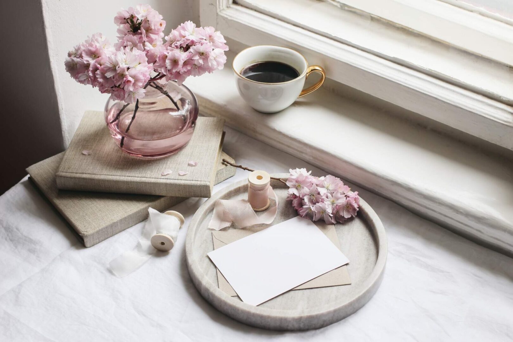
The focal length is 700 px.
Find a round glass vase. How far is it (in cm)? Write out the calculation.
Position in the image: (154, 121)
Endpoints: (110, 134), (198, 107)
Span in the image = sqrt((198 - 110)**2 + (134 - 107)**2) = 92 px
Real span ~ 12.6 cm
Distance = focal length * real span / span in the image = 700 * 12.6 / 92 = 95.9 cm
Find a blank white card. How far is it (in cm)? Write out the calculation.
Position in the image: (277, 259)
Endpoints: (221, 273), (334, 246)
Span in the image = sqrt((334 - 221)**2 + (273 - 246)**2) = 116 px
Real span ~ 14.5 cm
Distance = focal length * real span / span in the image = 700 * 14.5 / 116 = 87.5 cm
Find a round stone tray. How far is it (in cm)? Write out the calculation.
Position in the image: (295, 301)
Endpoints: (187, 263), (383, 274)
Span in the image = sqrt((383 - 187)**2 + (274 - 263)**2) = 196 px
Real span ~ 23.6 cm
Distance = focal length * real span / span in the image = 700 * 23.6 / 196 = 84.3 cm
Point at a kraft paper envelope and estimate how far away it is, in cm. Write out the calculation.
Position in the image: (314, 283)
Endpoints: (214, 248), (346, 268)
Span in the image = sqrt((346 - 214)**2 + (268 - 248)**2) = 134 px
Real span ~ 16.5 cm
Distance = focal length * real span / span in the image = 700 * 16.5 / 134 = 86.2 cm
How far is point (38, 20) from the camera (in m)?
0.93
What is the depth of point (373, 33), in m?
1.07
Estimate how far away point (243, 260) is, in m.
0.88
